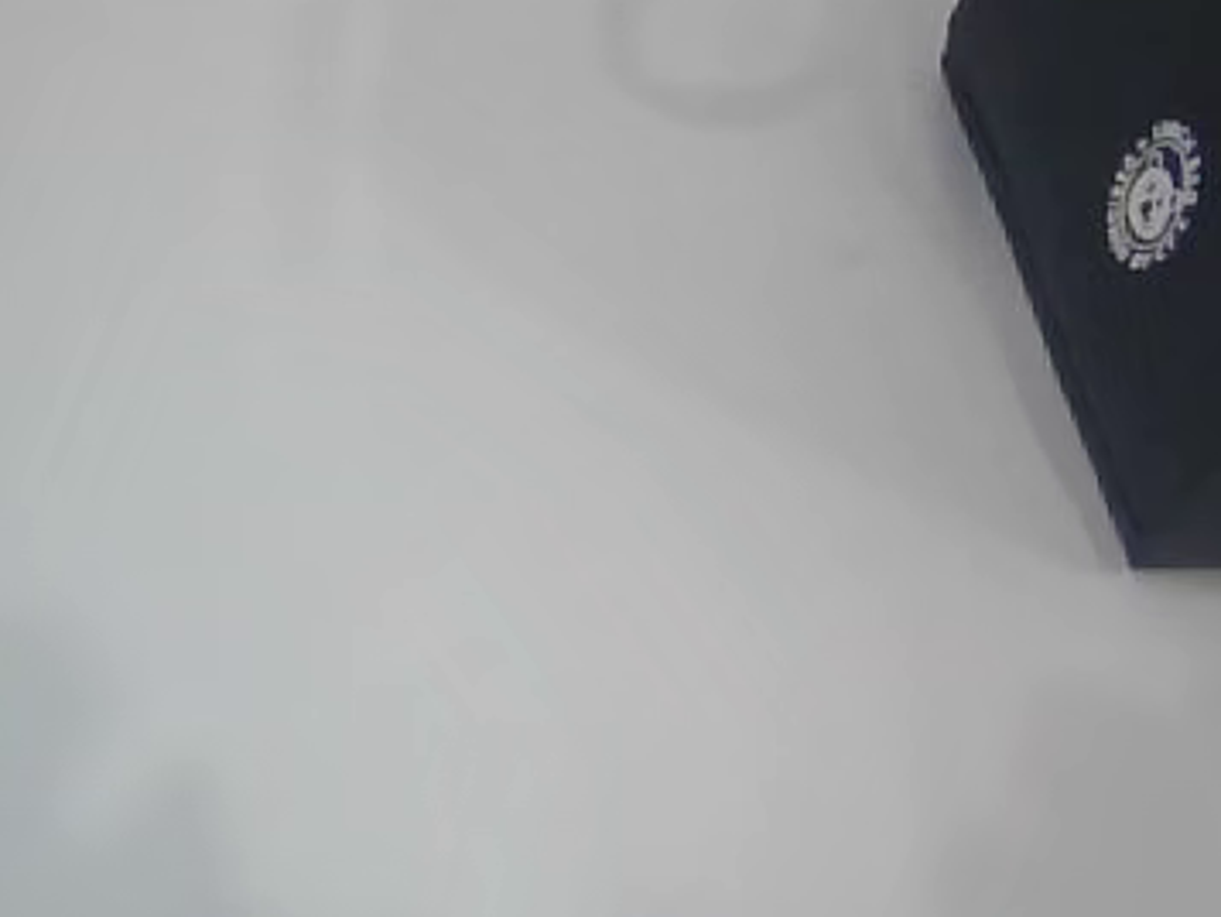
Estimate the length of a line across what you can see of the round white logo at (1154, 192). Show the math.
Actual size ≈ 3.6 cm
Edges: (1127, 266), (1180, 125)
Apparent size = sqrt((1180 - 1127)^2 + (266 - 125)^2) = 151 px
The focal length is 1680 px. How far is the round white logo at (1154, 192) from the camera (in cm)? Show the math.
Distance from the camera = focal length * actual size / apparent size = 1680 * 3.6 / 151 = 40.1 cm
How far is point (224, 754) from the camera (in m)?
0.416
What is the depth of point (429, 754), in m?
0.411
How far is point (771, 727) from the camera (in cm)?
40.6
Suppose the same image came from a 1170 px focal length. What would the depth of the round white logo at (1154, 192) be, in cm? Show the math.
Distance from the camera = focal length * actual size / apparent size = 1170 * 3.6 / 151 = 27.9 cm
